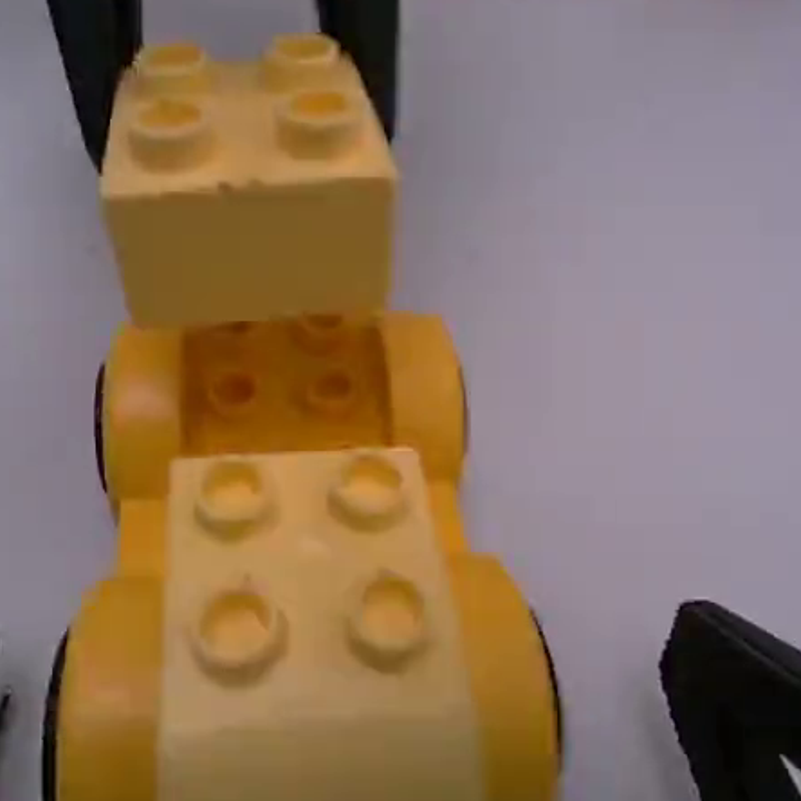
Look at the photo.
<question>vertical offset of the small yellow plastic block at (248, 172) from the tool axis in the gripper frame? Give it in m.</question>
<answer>up: 0.060</answer>
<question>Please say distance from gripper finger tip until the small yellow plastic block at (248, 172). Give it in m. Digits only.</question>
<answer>0.062</answer>
